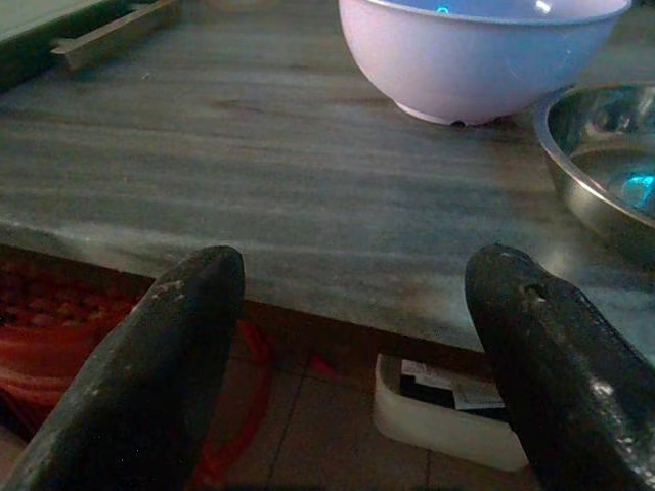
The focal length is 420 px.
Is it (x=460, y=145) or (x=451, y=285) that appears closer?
(x=451, y=285)

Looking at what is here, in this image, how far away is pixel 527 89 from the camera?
0.196 metres

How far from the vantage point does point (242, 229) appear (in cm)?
17.6

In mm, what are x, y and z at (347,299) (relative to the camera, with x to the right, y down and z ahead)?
(6, 20, 155)

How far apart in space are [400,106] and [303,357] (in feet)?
2.310

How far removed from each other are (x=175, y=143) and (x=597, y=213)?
199mm

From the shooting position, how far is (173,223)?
0.179 m

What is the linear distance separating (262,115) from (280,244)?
112mm

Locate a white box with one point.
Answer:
(439, 408)

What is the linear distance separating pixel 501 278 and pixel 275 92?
0.226 metres

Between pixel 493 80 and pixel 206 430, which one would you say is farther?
pixel 493 80

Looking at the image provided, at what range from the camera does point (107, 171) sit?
205 mm

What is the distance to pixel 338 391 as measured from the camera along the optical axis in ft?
2.745

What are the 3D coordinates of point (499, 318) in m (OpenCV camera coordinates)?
(0.032, 0.014, 0.079)

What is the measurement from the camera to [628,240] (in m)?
0.144

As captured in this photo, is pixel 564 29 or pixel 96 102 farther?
pixel 96 102

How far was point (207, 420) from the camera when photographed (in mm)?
75

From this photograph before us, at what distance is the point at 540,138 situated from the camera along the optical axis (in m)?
0.160
